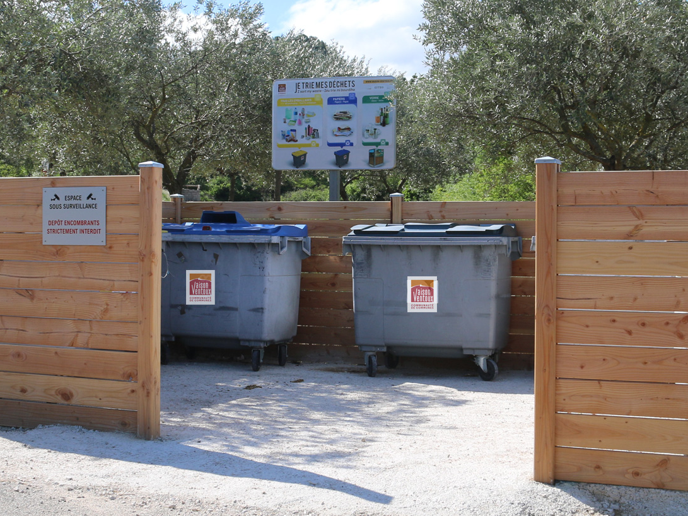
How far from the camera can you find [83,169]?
14123mm

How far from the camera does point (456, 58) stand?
10714 mm

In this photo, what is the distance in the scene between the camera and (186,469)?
11.2 feet

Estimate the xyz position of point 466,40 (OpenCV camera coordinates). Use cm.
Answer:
(198, -352, 1066)

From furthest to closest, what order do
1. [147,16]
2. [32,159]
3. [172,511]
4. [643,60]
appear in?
1. [32,159]
2. [147,16]
3. [643,60]
4. [172,511]

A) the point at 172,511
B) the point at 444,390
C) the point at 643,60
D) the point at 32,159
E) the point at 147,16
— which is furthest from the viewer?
the point at 32,159

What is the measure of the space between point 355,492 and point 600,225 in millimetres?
1699

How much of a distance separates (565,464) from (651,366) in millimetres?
615

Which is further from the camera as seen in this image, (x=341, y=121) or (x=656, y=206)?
(x=341, y=121)

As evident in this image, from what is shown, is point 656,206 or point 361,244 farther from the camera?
point 361,244

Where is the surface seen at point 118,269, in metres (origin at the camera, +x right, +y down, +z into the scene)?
(-1.36, 0.07, 4.00)

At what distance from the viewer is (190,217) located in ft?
24.5

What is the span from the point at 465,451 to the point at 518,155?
875 cm

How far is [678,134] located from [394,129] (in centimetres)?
444

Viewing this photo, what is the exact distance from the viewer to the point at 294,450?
387 centimetres

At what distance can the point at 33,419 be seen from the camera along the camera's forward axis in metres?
4.21

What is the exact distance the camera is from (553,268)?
10.2 feet

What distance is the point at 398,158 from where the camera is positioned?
18899 mm

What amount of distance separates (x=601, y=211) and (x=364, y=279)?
3.37 m

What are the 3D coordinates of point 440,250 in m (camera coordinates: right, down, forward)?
(0.89, -0.07, 6.05)

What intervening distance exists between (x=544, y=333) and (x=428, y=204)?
3584 mm

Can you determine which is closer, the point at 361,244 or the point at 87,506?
the point at 87,506

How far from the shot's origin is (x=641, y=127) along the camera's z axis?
9.87 m
